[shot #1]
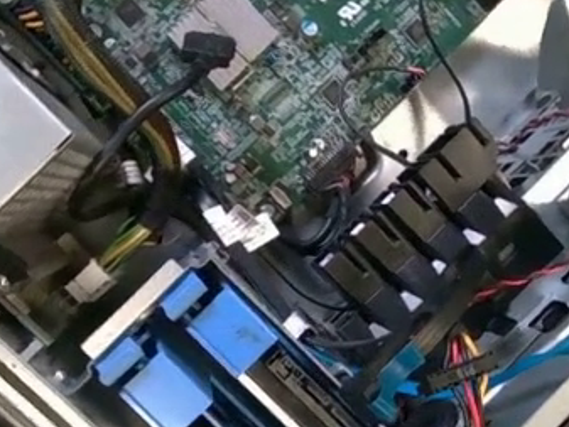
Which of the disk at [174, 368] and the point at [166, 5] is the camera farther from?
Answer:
The point at [166, 5].
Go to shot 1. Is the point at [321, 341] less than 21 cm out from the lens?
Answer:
No.
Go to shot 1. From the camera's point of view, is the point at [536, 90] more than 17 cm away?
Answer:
Yes.
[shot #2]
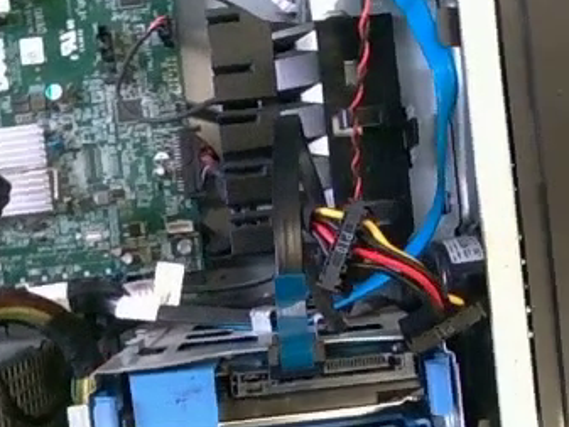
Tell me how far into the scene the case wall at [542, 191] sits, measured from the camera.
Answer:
Approx. 19.6 cm.
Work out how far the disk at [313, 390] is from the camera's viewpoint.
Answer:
Approx. 21.2 cm.
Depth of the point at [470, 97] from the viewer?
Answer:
Approx. 19.7 cm.
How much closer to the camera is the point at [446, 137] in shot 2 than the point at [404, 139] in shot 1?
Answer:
18.4 cm.
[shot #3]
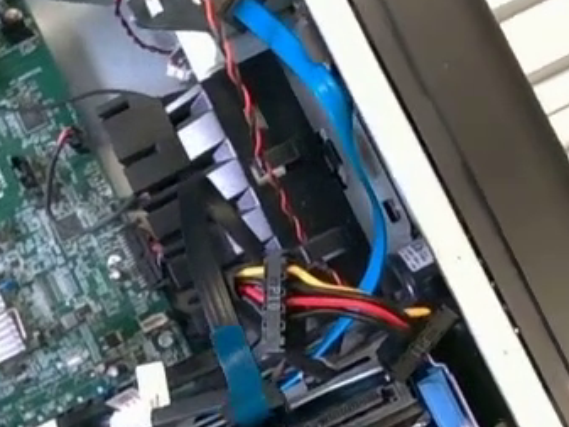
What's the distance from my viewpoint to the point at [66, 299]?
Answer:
Approx. 33.3 cm.
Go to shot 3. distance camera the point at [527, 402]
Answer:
Approx. 17.7 cm.
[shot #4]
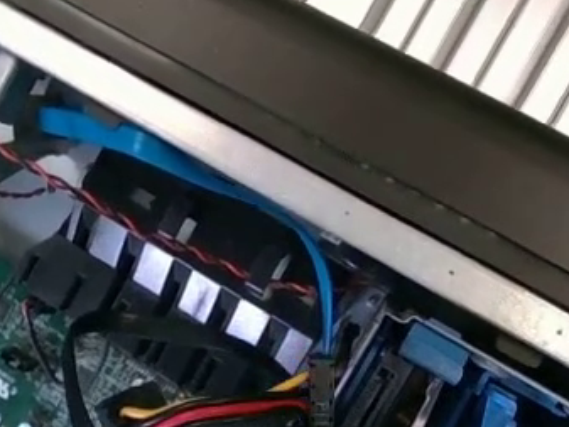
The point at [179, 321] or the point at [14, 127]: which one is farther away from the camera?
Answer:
The point at [179, 321].
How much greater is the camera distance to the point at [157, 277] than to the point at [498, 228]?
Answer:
Approx. 9.0 cm.
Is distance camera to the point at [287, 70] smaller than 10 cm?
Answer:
No.
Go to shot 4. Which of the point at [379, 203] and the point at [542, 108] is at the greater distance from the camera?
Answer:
The point at [542, 108].
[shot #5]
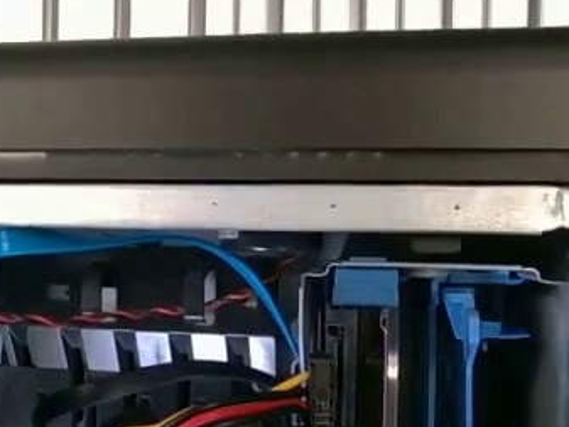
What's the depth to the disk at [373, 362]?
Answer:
Approx. 17.3 cm.
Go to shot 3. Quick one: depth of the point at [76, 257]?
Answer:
Approx. 33.5 cm.
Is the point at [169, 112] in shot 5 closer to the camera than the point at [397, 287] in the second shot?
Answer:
Yes.
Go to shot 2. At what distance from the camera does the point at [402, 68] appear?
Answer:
Approx. 26.4 cm.
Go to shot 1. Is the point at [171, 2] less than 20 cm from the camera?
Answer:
No.
